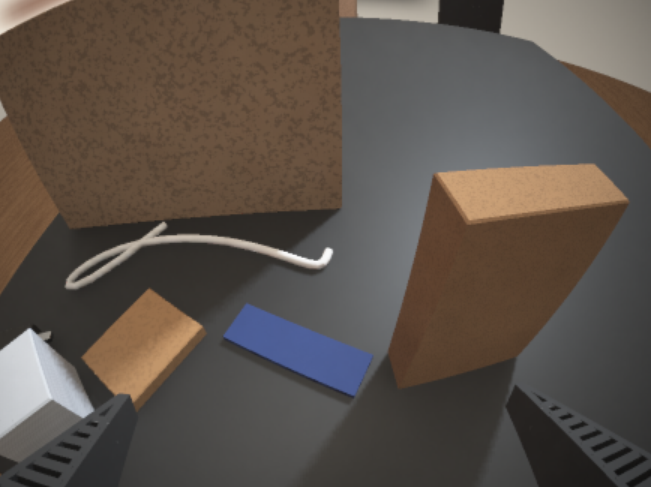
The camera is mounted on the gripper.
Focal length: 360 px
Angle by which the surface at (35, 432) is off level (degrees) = 90
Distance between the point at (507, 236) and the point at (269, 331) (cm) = 14.2
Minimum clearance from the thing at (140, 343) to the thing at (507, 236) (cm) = 10.6
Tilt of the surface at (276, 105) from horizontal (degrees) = 90
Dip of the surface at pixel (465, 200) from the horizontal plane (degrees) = 1
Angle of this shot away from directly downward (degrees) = 44
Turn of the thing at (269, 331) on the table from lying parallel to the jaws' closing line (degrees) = 28
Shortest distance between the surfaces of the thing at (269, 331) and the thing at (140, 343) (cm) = 1.2
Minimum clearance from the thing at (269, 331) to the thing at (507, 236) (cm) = 0.9
